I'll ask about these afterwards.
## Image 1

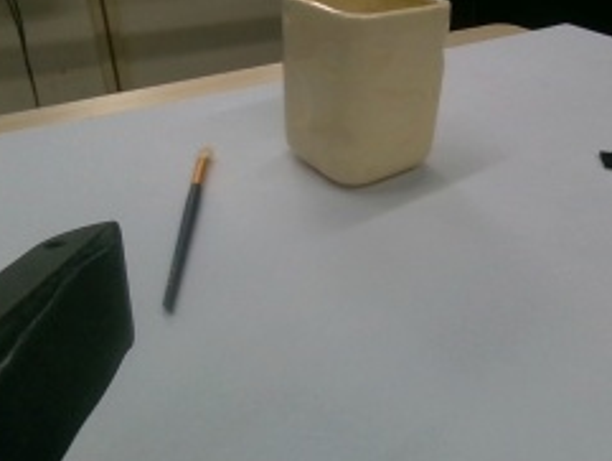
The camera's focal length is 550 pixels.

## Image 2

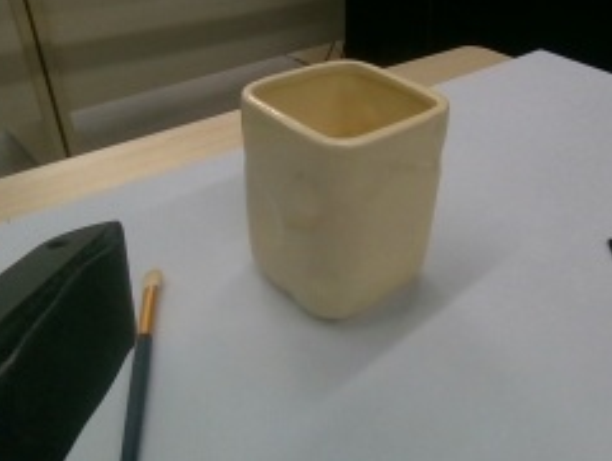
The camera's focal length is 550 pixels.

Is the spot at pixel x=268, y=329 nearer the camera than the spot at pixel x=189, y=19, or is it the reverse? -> The spot at pixel x=268, y=329.
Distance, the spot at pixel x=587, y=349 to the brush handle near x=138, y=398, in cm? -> 22.3 centimetres.
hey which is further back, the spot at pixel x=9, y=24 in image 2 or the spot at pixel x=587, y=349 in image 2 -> The spot at pixel x=9, y=24 in image 2.
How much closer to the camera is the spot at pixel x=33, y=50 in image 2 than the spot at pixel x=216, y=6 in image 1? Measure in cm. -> 24.8 centimetres.
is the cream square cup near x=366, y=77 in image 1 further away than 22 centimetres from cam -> Yes.
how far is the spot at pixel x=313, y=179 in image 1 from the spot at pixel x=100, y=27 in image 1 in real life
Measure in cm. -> 125.6 centimetres.
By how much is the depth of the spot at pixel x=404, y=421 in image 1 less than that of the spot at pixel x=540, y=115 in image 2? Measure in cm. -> 28.9 centimetres.
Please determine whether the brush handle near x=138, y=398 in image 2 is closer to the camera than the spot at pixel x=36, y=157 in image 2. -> Yes.
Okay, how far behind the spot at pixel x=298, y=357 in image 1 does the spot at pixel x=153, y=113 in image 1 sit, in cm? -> 20.6 centimetres.
